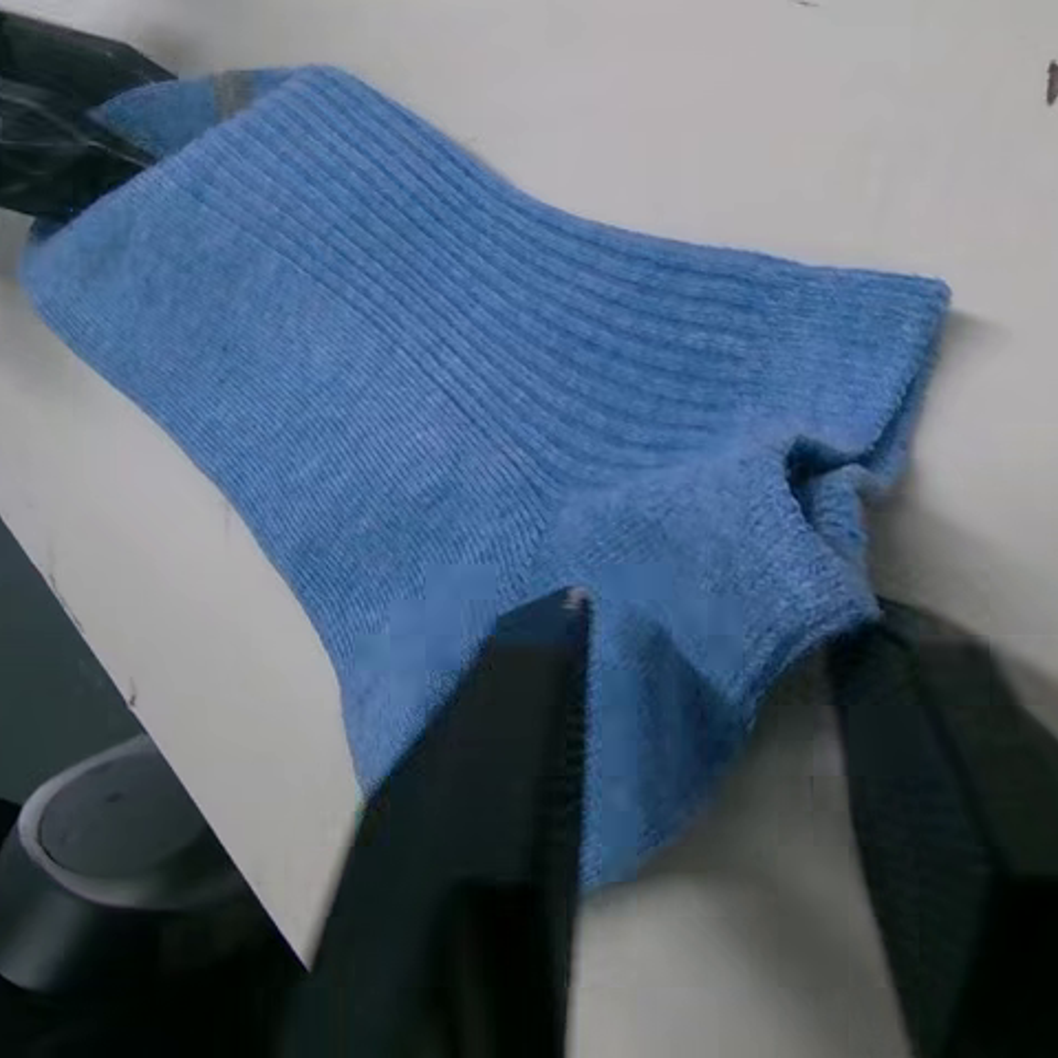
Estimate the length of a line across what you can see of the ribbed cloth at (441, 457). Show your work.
True size ≈ 9.0 cm
Edge pixels: (347, 727), (532, 199)
Size in the image = √((532 - 347)² + (727 - 199)²) = 559 px
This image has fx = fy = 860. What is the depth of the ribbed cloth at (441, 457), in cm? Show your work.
Depth = focal length · true size / size in the image = 860 · 9.0 / 559 = 13.8 cm
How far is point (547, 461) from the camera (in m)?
0.127
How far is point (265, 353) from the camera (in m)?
0.161
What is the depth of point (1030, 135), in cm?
11.0
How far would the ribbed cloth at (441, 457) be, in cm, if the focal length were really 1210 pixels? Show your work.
Depth = focal length · true size / size in the image = 1210 · 9.0 / 559 = 19.5 cm
